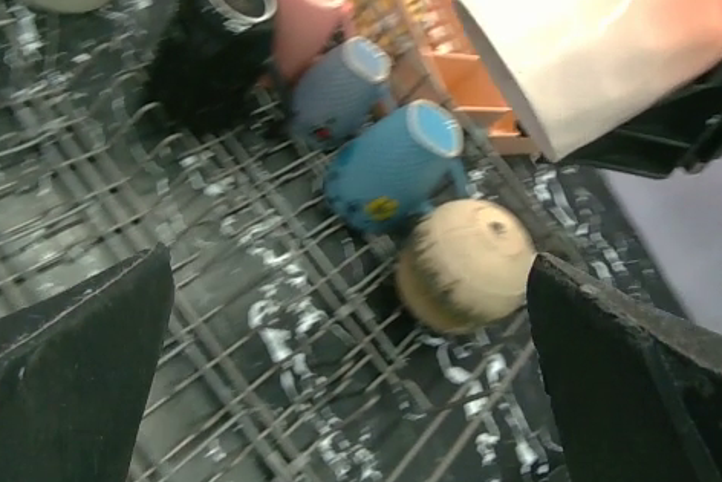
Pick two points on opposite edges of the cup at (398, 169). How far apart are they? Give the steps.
Real size ≈ 12.4 cm
Opposite edges: (329, 205), (462, 136)
Size in pixels = √((462 − 329)² + (205 − 136)²) = 150 px
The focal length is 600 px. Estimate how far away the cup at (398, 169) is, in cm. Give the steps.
Depth = focal length × real size / size in pixels = 600 × 12.4 / 150 = 49.6 cm
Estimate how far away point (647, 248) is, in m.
0.746
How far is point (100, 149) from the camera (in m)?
0.438
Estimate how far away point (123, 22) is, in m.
0.510
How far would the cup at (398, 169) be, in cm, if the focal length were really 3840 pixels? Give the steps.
Depth = focal length × real size / size in pixels = 3840 × 12.4 / 150 = 317.4 cm
